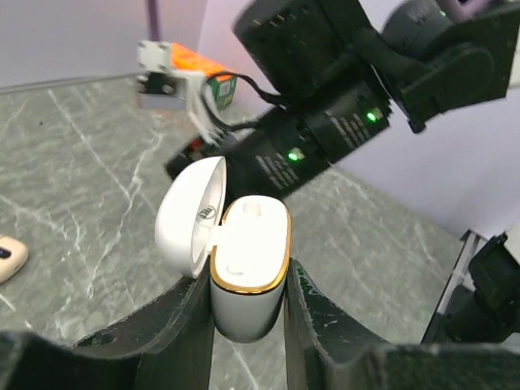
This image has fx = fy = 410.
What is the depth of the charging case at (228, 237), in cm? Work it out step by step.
Actual span ≈ 5.1 cm
Opposite edges: (180, 173), (280, 305)
Span in the image = √((280 - 180)² + (305 - 173)²) = 166 px
Distance from the camera = focal length × actual span / span in the image = 410 × 5.1 / 166 = 12.6 cm
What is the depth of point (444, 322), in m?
0.526
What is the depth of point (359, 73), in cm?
25.4
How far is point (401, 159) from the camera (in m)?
0.772
